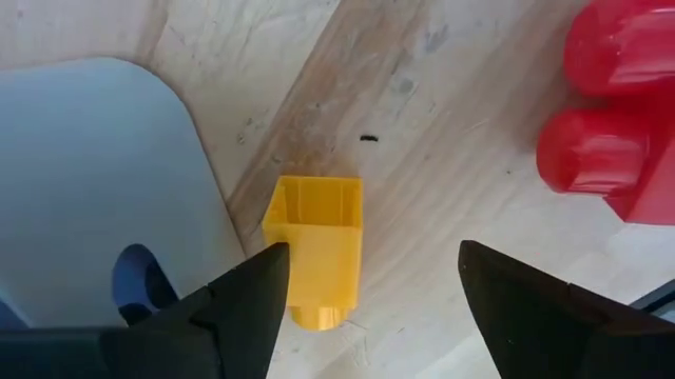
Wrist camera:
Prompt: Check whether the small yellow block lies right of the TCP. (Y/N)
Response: N

